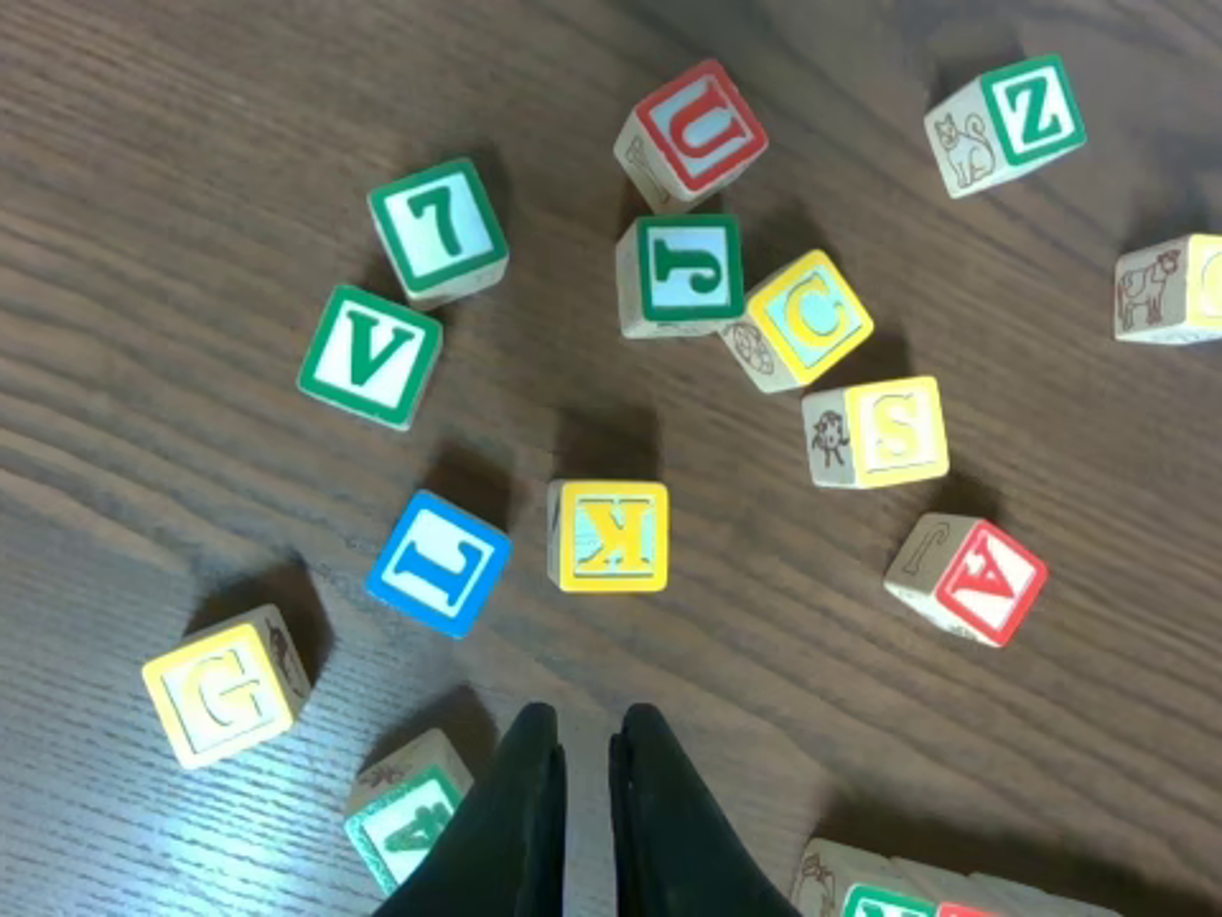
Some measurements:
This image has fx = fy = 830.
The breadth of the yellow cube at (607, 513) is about 0.033 m.
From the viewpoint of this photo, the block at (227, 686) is 0.212 m away.
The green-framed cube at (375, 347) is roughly 0.030 m across.
